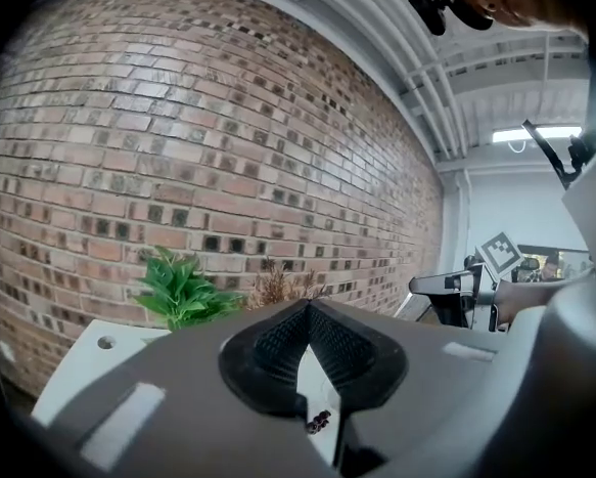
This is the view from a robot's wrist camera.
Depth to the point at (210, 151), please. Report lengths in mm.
Around 378 mm.
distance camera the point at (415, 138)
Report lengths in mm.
The camera is 1227 mm from the point at (415, 138).
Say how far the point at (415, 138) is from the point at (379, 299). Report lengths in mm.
The distance is about 1705 mm.
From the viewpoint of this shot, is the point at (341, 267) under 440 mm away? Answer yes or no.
No
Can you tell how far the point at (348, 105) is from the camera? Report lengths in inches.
Somewhere near 25.2 in.
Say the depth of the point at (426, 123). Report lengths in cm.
That's 141.0 cm.
